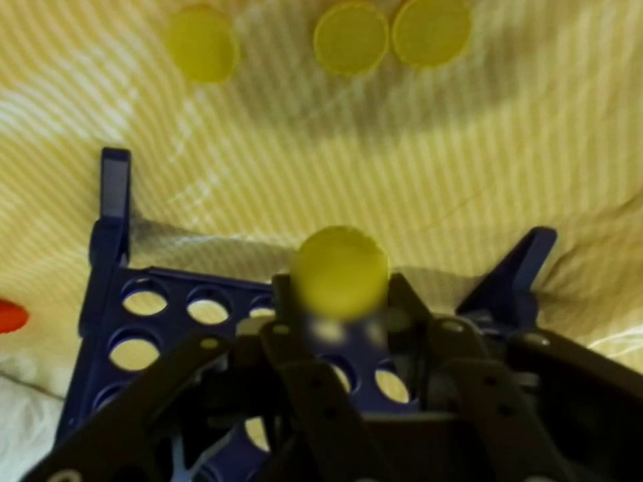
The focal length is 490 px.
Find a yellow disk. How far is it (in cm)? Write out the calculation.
Pixel: (201, 41)
Edges: (172, 57), (234, 32)
Apparent size = √((234 - 172)² + (57 - 32)²) = 67 px
Real size ≈ 3.0 cm
Depth = focal length × real size / apparent size = 490 × 3.0 / 67 = 21.9 cm
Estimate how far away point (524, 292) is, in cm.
31.7
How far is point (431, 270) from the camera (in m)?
0.32
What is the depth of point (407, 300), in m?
0.15
